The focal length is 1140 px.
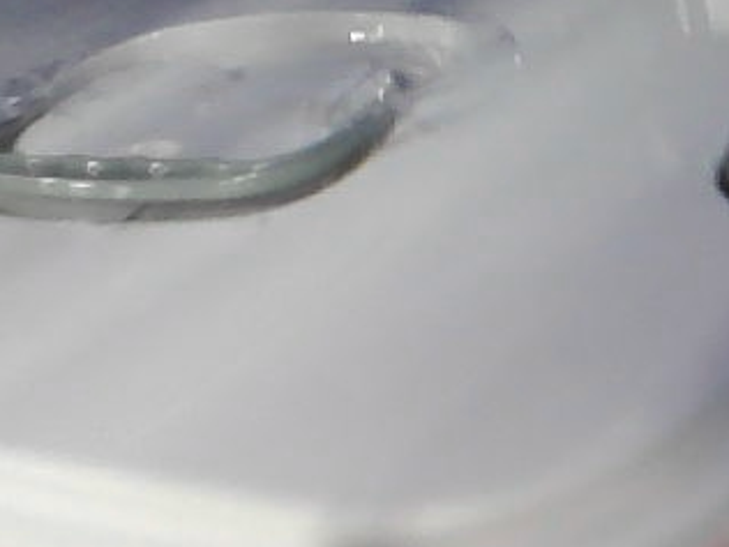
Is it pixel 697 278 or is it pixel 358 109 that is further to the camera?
pixel 358 109

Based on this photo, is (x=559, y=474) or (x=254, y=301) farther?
(x=254, y=301)

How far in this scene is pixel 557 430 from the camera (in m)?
0.133

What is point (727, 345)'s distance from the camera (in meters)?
0.136

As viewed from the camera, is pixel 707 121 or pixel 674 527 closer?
pixel 674 527

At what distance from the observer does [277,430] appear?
0.484 feet

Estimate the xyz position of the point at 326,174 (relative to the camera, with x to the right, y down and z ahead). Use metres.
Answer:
(-0.006, -0.017, 0.206)

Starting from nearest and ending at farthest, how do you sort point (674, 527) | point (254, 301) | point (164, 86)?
point (674, 527), point (254, 301), point (164, 86)

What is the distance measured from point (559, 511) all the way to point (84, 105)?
0.667 feet

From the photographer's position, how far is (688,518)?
0.420 ft

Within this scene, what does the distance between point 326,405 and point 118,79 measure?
0.606ft

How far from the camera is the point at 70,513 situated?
152mm

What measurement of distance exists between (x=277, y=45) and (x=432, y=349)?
16.2 cm

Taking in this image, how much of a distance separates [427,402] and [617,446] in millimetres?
25

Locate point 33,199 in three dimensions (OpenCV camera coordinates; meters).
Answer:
(-0.064, -0.014, 0.236)

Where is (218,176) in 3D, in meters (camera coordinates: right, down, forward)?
(-0.026, -0.017, 0.214)

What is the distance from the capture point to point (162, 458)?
0.490 feet

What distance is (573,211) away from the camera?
0.169m

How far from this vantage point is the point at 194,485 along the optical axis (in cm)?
14.3

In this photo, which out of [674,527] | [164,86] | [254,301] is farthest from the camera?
[164,86]

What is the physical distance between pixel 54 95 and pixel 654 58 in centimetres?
17.1

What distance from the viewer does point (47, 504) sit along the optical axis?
0.155 meters

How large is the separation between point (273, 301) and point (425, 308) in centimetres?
2.5
